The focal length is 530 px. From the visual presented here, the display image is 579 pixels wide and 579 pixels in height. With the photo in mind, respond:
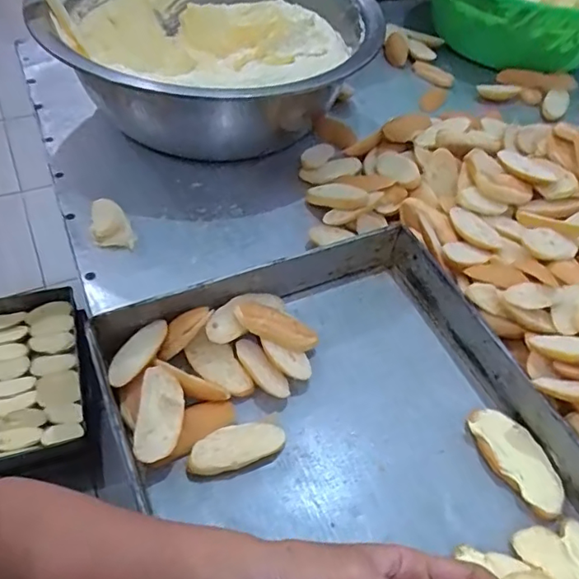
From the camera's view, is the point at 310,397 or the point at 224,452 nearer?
the point at 224,452

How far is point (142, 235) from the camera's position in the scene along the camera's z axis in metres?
0.67

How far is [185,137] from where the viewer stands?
0.72 meters

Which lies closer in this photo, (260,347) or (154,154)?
(260,347)

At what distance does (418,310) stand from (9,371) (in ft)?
2.66

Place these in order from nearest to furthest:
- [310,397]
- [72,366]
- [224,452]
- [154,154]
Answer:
1. [224,452]
2. [310,397]
3. [154,154]
4. [72,366]

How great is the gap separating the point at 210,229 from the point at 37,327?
605 mm

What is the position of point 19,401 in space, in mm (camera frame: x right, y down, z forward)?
(-501, 208, 978)

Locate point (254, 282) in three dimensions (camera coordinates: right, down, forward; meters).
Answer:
(-0.037, -0.008, 0.568)

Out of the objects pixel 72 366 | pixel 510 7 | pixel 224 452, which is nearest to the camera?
pixel 224 452

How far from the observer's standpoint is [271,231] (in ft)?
2.23

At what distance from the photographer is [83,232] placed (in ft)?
2.09

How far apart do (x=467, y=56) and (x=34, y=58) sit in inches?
30.19

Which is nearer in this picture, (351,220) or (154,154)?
(351,220)

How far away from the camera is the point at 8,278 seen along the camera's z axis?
1637 mm

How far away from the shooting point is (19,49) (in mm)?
871

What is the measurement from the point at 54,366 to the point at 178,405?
0.66 meters

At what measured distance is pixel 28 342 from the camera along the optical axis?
106.3 cm

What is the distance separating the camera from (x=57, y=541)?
1.002ft

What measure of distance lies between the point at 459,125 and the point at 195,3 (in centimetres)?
50.1

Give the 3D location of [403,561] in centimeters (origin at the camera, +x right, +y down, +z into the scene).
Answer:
(6.2, 14.6, 28.1)

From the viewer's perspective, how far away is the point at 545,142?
2.426ft

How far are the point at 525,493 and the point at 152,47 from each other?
85.0cm
